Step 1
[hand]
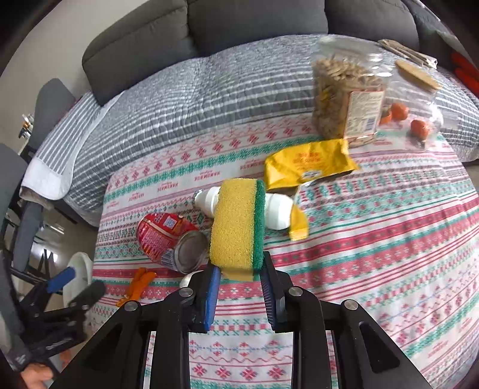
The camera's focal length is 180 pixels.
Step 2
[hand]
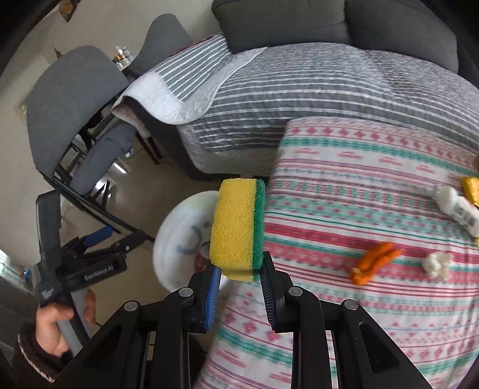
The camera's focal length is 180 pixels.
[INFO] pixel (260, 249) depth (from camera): 10.4cm.
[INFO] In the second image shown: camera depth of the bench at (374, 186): 20.2cm.
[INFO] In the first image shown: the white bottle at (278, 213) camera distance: 17.5cm.
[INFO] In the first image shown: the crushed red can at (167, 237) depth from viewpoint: 20.0cm.
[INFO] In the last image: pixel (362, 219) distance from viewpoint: 19.1cm.
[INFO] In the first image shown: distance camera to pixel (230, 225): 10.6cm.
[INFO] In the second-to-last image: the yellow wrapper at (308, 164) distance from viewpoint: 21.5cm.
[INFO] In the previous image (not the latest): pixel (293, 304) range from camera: 6.9cm.
